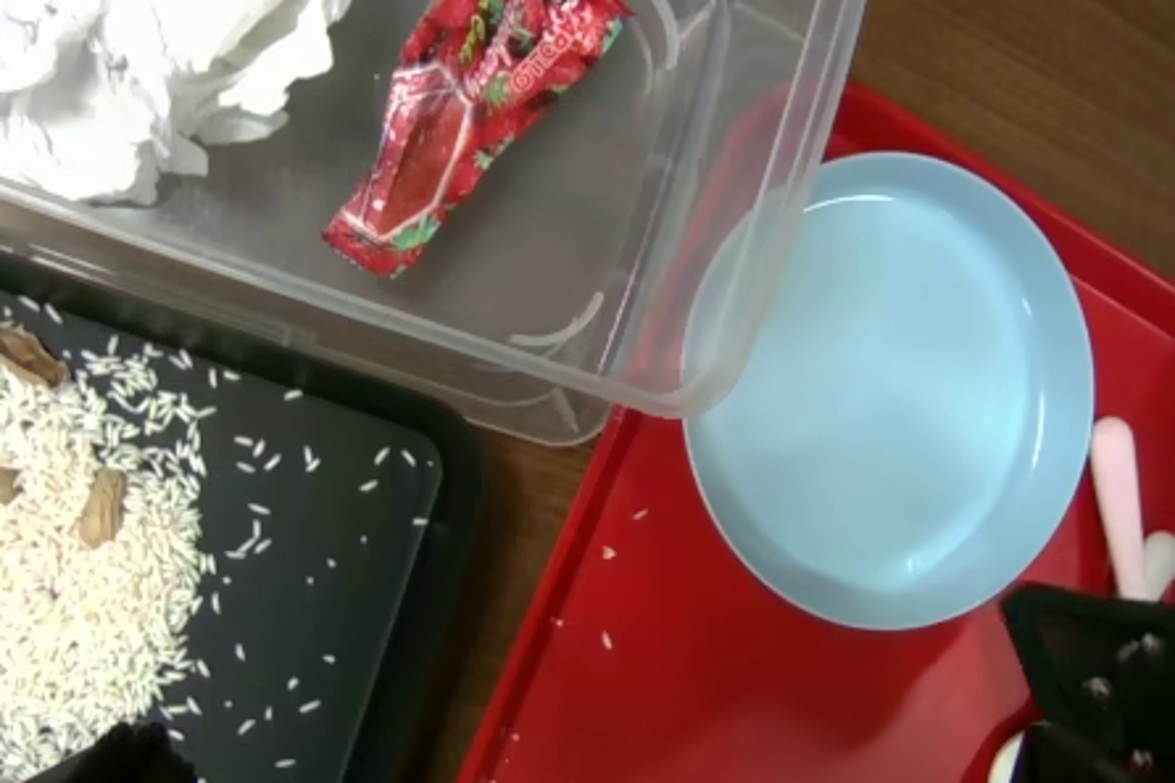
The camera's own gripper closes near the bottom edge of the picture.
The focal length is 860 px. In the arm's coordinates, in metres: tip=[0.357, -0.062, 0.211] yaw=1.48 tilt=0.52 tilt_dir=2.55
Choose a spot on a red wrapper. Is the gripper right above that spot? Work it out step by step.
Red wrapper: pixel (483, 109)
Where the gripper would land: (439, 558)
Error right in the picture ≈ 0.012 m
Error up in the picture ≈ 0.153 m
Picture right, in the arm's axes = (cos(yaw), sin(yaw)) = (cos(1.48), sin(1.48)) = (0.091, 0.996)
Picture up, in the arm's axes = (-sin(yaw), cos(yaw)) = (-0.996, 0.091)
Move = error right * picture right + error up * picture up = 0.012 * (0.091, 0.996) + 0.153 * (-0.996, 0.091) = (-0.151, 0.026) m
Goal = tip + move = (0.357, -0.062) + (-0.151, 0.026) = (0.206, -0.036) m
Length of the move = sqrt((-0.151)^2 + 0.026^2) = 0.153 m
Lined up (within 0.02 m)? 0.153 >= 0.02, so no
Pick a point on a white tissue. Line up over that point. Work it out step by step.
White tissue: pixel (127, 69)
Where the gripper would land: (439, 558)
Error right in the picture ≈ -0.095 m
Error up in the picture ≈ 0.150 m
Picture right, in the arm's axes = (cos(yaw), sin(yaw)) = (cos(1.48), sin(1.48)) = (0.091, 0.996)
Picture up, in the arm's axes = (-sin(yaw), cos(yaw)) = (-0.996, 0.091)
Move = error right * picture right + error up * picture up = -0.095 * (0.091, 0.996) + 0.150 * (-0.996, 0.091) = (-0.158, -0.081) m
Goal = tip + move = (0.357, -0.062) + (-0.158, -0.081) = (0.199, -0.143) m
Length of the move = sqrt((-0.158)^2 + (-0.081)^2) = 0.178 m
Lined up before moving (within 0.02 m)? 0.178 >= 0.02, so no
